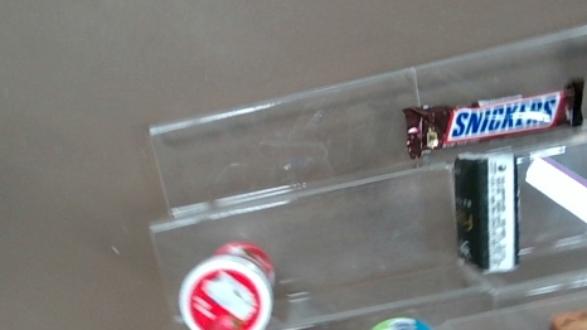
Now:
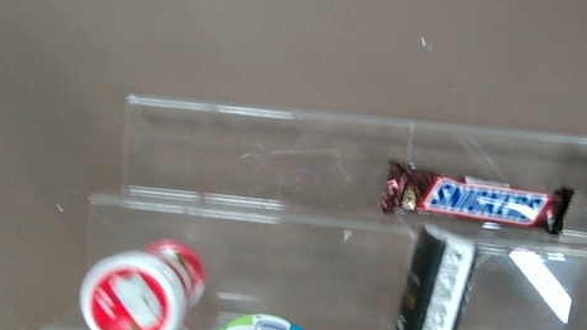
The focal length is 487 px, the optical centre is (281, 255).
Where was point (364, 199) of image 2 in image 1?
[389, 153]
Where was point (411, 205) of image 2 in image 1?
[435, 143]
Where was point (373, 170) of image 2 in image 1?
[389, 123]
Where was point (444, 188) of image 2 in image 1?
[461, 117]
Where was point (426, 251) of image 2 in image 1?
[468, 174]
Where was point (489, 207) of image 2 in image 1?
[508, 121]
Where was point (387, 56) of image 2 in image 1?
[369, 15]
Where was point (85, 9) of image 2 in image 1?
[85, 64]
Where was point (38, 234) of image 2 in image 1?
[106, 279]
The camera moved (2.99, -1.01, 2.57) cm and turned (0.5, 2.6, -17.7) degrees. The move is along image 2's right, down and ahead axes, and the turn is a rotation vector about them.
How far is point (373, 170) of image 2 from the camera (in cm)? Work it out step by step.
Match in image 1: (389, 123)
Lens distortion: small
With the camera's turn undone = (389, 123) rotated by (-0.5, -2.6, 17.7) degrees = (400, 164)
Shift in x = 400 - 373 = 27 px
Pixels from centre = 400 - 281 = 119 px
Depth = (focal length * move right - pixels from centre * move ahead) / shift = (487 * 2.99 - 119 * 2.57) / 27 = (1456.13 - 305.83) / 27 = 1150.3 / 27 = 42.6 cm
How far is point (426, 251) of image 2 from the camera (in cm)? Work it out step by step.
Match in image 1: (468, 174)
Lens distortion: small
With the camera's turn undone = (468, 174) rotated by (-0.5, -2.6, 17.7) degrees = (458, 236)
Shift in x = 458 - 426 = 32 px
Pixels from centre = 458 - 281 = 177 px
Depth = (focal length * move right - pixels from centre * move ahead) / shift = (487 * 2.99 - 177 * 2.57) / 32 = (1456.13 - 454.89) / 32 = 1001.24 / 32 = 31.3 cm
